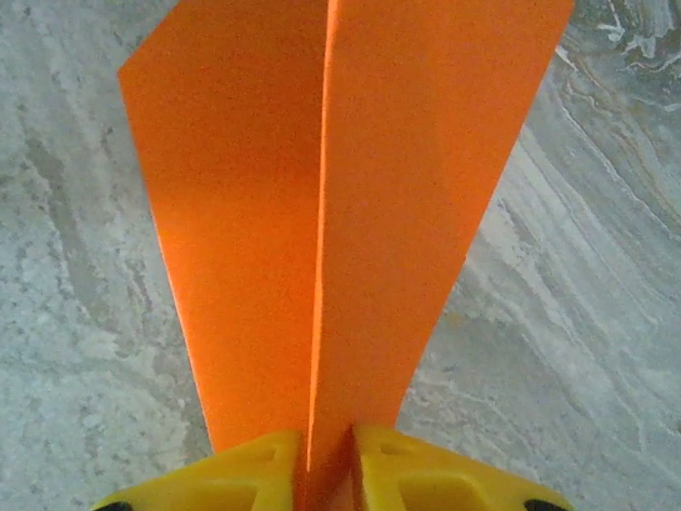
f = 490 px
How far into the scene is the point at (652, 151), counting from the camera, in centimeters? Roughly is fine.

From the lens, the point at (652, 151) is about 15 cm away.

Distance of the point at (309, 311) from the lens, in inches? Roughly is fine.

The point at (309, 311) lies at roughly 4 in from the camera.

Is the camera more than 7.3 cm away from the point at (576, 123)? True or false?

True.

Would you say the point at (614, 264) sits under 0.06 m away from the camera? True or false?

False.

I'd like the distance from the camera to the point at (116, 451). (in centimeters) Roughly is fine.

The range from the camera to the point at (116, 451) is 9 cm.

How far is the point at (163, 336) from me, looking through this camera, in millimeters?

The range from the camera to the point at (163, 336) is 102 mm.

